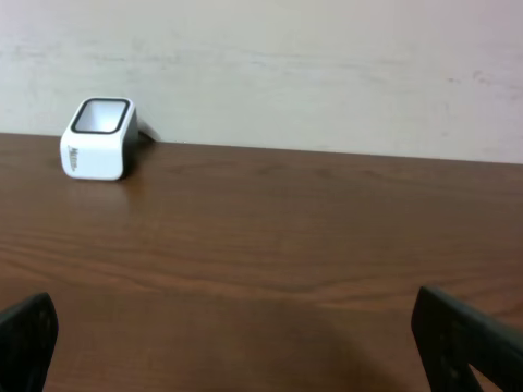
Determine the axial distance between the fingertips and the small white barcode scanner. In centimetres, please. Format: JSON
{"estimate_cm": 38.9}
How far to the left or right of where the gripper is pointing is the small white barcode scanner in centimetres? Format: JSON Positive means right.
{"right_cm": -17.6}
